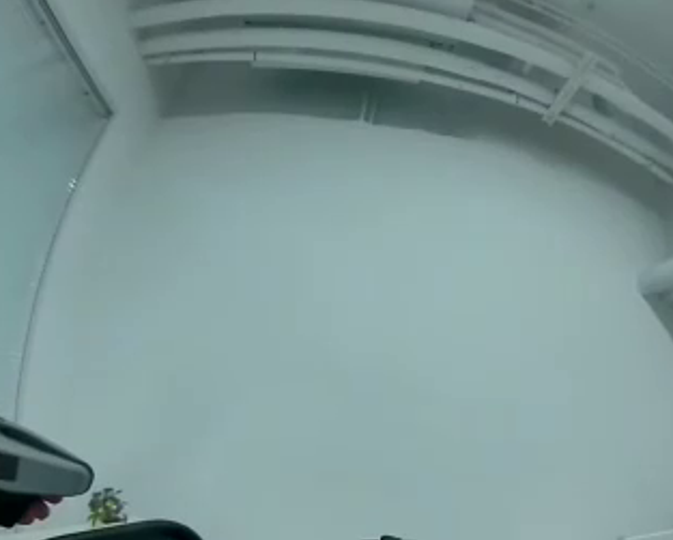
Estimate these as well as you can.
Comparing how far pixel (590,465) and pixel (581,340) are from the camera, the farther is pixel (581,340).
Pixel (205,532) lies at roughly 95 centimeters from the camera.
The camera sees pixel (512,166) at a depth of 173 centimeters.
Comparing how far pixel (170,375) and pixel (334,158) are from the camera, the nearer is pixel (170,375).
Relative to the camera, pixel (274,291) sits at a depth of 137 centimeters.
